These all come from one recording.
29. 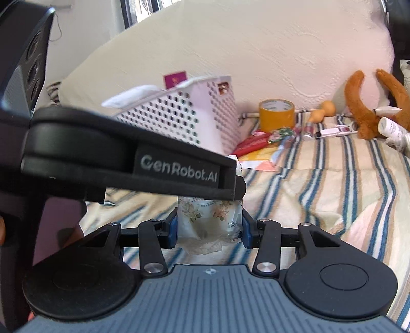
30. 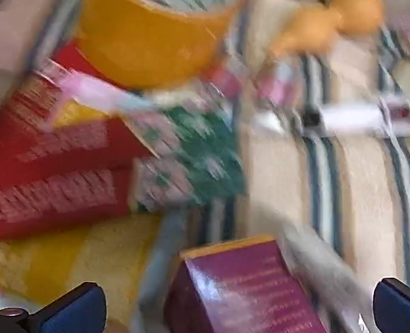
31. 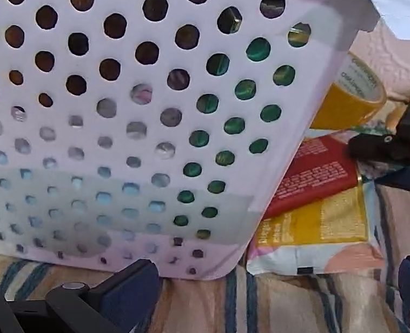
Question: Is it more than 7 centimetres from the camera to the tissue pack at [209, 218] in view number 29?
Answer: Yes.

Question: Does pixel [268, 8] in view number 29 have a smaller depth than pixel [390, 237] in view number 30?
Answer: No.

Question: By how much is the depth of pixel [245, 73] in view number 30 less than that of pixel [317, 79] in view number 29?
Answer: 11.1 centimetres.

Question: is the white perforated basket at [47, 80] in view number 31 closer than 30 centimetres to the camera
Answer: Yes.

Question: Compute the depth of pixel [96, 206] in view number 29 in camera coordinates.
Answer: 29.0 centimetres.

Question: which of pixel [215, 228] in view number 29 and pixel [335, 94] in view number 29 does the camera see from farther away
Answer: Pixel [335, 94] in view number 29.

